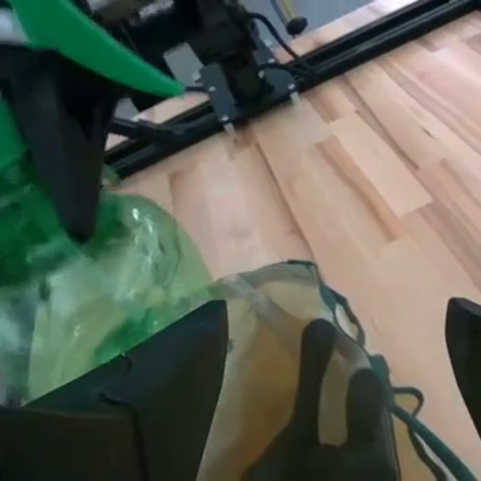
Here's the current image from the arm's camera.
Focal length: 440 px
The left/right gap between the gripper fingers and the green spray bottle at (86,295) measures 8.2cm left.
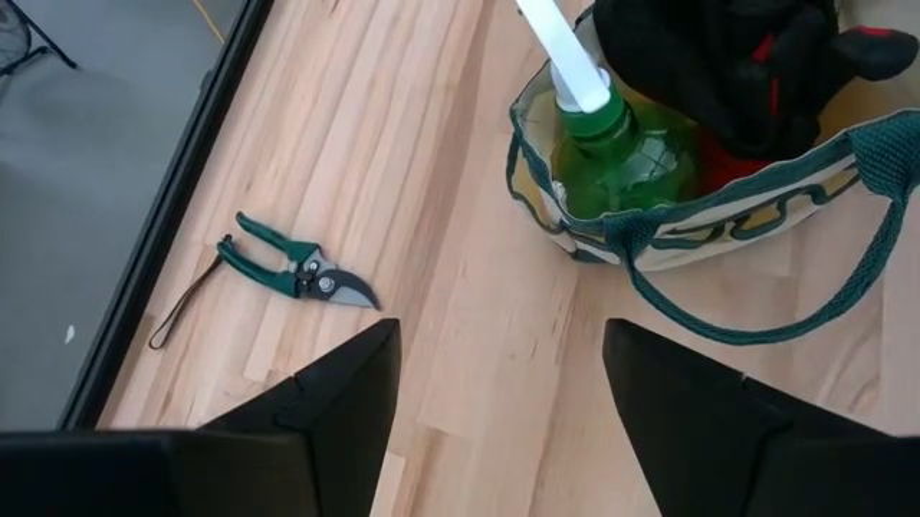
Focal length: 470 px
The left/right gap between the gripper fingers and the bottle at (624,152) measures 7.6cm right.
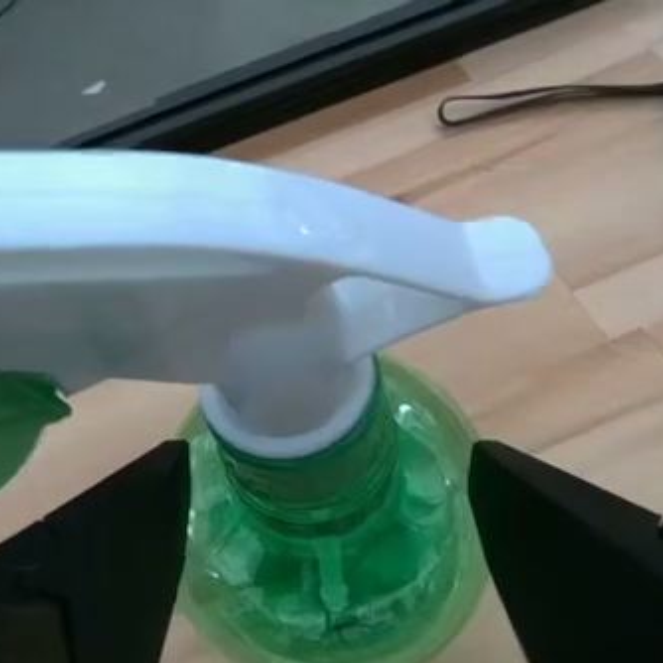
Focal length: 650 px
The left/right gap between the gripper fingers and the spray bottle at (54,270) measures 3.3cm left.
